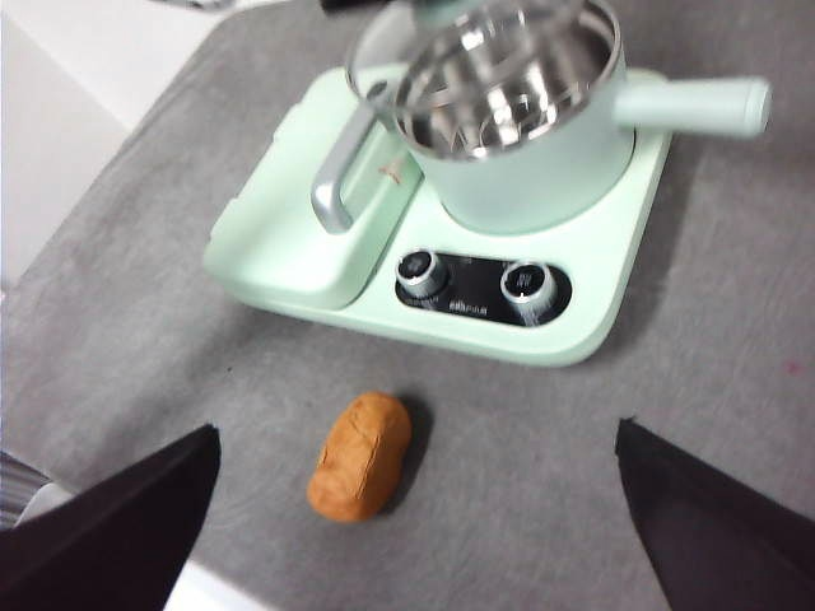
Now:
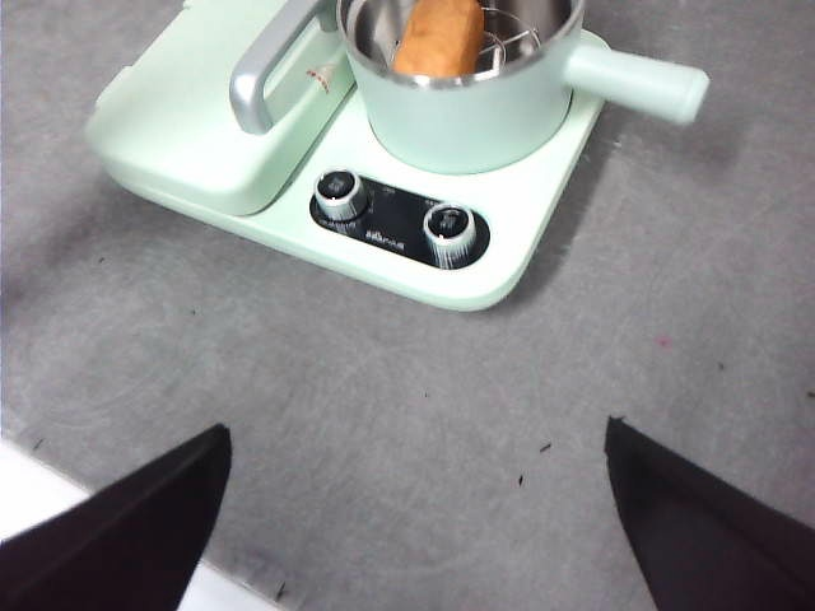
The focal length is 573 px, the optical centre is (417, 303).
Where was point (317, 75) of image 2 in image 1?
[388, 171]
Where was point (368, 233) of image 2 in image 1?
[451, 304]
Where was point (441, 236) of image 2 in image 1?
[521, 294]
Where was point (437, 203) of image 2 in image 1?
[512, 263]
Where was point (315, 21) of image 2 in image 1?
[379, 125]
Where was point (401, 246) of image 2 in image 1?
[484, 311]
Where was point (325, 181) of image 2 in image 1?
[404, 263]
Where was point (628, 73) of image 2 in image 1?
[681, 99]
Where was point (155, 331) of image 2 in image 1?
[279, 427]
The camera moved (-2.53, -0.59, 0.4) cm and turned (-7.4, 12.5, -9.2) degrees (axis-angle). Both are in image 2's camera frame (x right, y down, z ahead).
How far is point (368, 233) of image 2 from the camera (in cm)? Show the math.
Match in image 1: (451, 304)
Lens distortion: small
Corrected for the turn = (451, 304) rotated by (7.4, -12.5, 9.2) degrees = (331, 225)
Disparity in x = 331 - 368 = -37 px
Pixels from centre = 331 - 417 = -86 px
Depth = (focal length * move right - pixels from centre * move ahead) / disparity = (573 * (-2.53) - (-86) * 0.4) / (-37) = (-1449.69 - (-34.4)) / (-37) = -1415.29 / (-37) = 38.3 cm
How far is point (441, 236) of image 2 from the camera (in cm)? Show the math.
Match in image 1: (521, 294)
Lens distortion: small
Corrected for the turn = (521, 294) rotated by (7.4, -12.5, 9.2) degrees = (402, 227)
Disparity in x = 402 - 441 = -39 px
Pixels from centre = 402 - 417 = -15 px
Depth = (focal length * move right - pixels from centre * move ahead) / disparity = (573 * (-2.53) - (-15) * 0.4) / (-39) = (-1449.69 - (-6)) / (-39) = -1443.69 / (-39) = 37.0 cm
